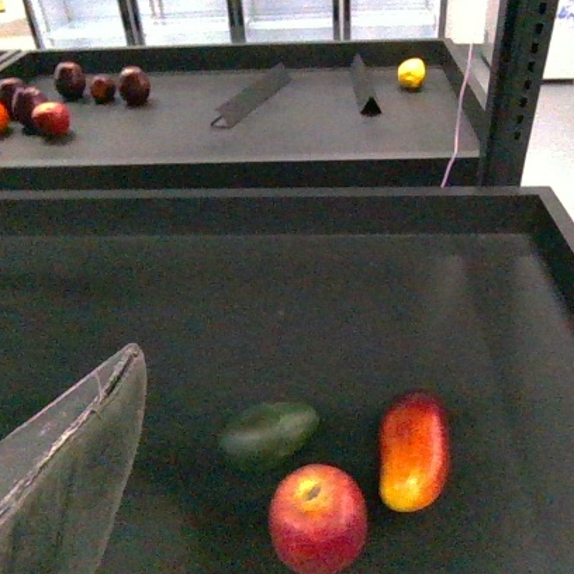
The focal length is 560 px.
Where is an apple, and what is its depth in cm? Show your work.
Position in the image: (317, 518)
Edges: (269, 519), (367, 519)
Apparent size = 367 - 269 = 98 px
Actual size ≈ 7.9 cm
Distance from the camera = focal length · actual size / apparent size = 560 · 7.9 / 98 = 45.1 cm
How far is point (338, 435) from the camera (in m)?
0.559
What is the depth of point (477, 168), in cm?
92.0
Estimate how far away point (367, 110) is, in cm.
129.0
